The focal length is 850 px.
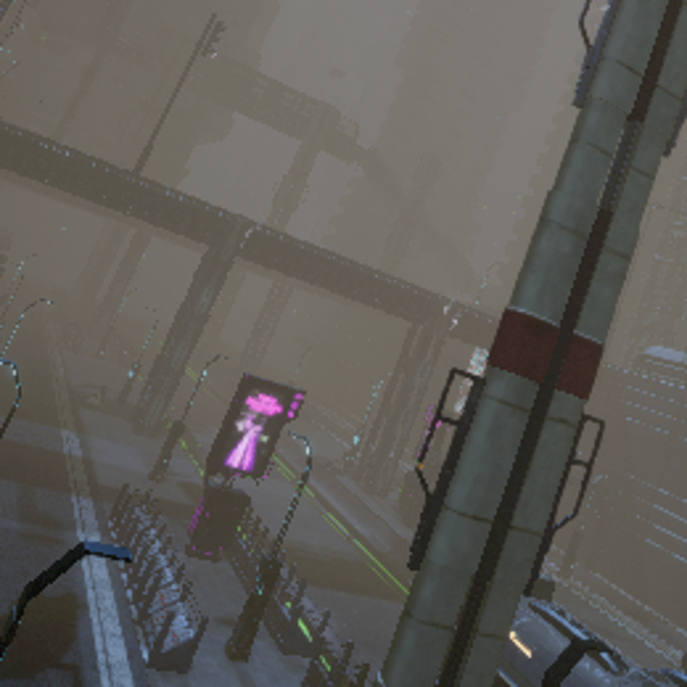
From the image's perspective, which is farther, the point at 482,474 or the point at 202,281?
the point at 202,281

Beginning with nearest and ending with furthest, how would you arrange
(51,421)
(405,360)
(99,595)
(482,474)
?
(482,474), (99,595), (51,421), (405,360)

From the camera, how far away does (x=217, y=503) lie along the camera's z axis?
32.7m

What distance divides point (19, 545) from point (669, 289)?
58364 millimetres

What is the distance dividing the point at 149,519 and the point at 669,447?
30.9m

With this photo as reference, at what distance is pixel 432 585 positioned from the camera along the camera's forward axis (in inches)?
628

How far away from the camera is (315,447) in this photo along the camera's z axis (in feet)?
212

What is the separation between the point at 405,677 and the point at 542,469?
159 inches

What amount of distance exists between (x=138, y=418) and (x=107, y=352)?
26.6m

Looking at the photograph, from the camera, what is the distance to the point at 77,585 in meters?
27.5

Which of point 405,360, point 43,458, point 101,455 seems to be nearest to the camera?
point 43,458

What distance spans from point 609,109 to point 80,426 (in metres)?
36.5

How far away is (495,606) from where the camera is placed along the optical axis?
16.4 metres

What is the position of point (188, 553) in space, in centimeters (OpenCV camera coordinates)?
(-463, 654, 3271)

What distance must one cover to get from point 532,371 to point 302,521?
33.1 m

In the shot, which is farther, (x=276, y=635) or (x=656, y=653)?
(x=656, y=653)

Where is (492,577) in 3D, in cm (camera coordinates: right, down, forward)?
(285, 407, 1637)

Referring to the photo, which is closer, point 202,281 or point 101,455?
point 101,455

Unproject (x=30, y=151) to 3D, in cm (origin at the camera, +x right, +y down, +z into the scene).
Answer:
(-1484, -982, 4504)

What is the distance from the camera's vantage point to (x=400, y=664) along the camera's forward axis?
16.0 m

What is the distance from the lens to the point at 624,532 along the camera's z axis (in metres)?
51.8

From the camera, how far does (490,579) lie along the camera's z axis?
52.7ft

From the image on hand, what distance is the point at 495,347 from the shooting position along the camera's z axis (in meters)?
16.0
